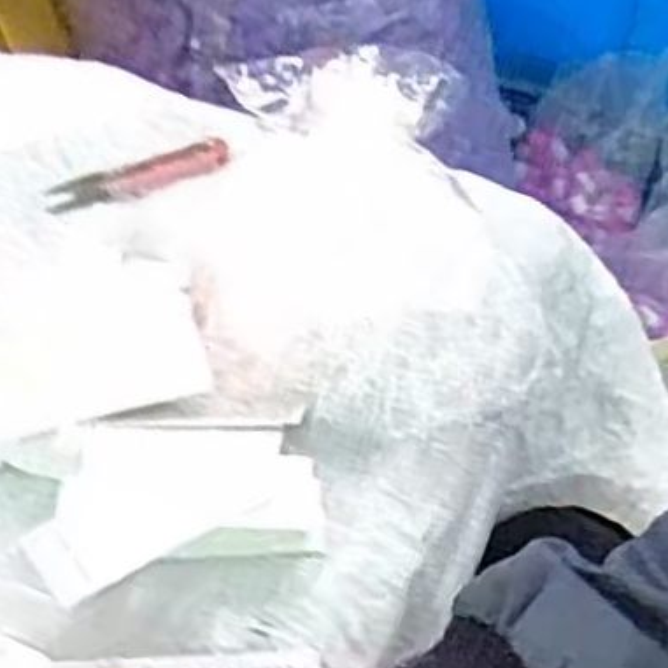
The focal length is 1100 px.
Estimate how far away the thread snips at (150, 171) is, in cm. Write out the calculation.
Endpoints: (48, 206), (231, 151)
Real span: about 10.7 cm
Span in pixels = sqrt((231 - 48)^2 + (206 - 151)^2) = 191 px
Distance from the camera = focal length * real span / span in pixels = 1100 * 10.7 / 191 = 61.6 cm
